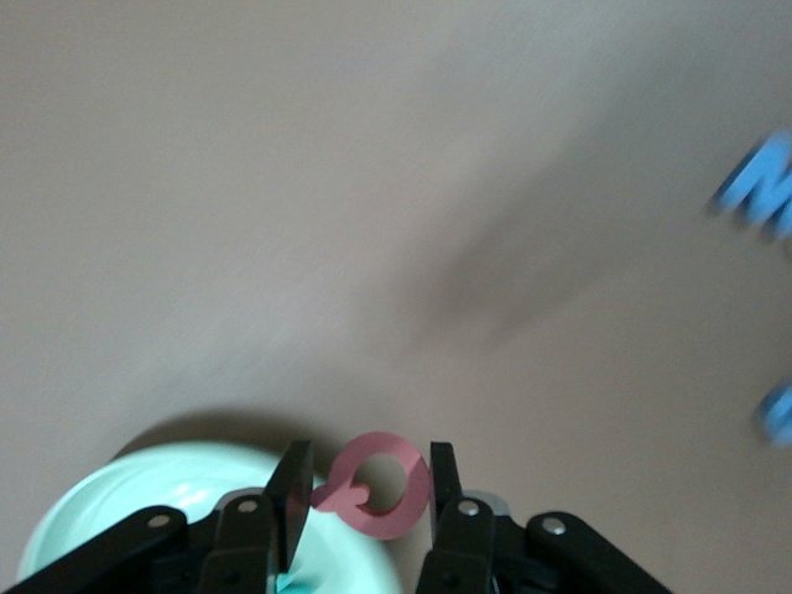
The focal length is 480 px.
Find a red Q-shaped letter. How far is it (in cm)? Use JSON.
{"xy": [342, 498], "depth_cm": 14.7}
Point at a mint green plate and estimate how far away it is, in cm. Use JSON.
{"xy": [186, 477], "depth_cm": 25.6}
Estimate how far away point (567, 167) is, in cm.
22.6
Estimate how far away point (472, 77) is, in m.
0.221
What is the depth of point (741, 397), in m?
0.243
